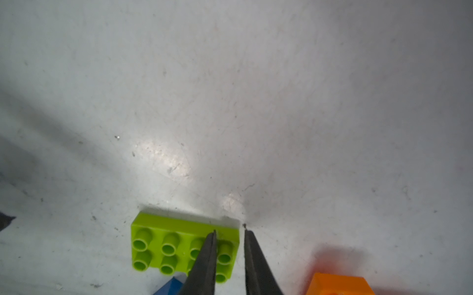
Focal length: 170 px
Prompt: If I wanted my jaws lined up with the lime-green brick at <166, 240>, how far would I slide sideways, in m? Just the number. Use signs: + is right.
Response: -0.038

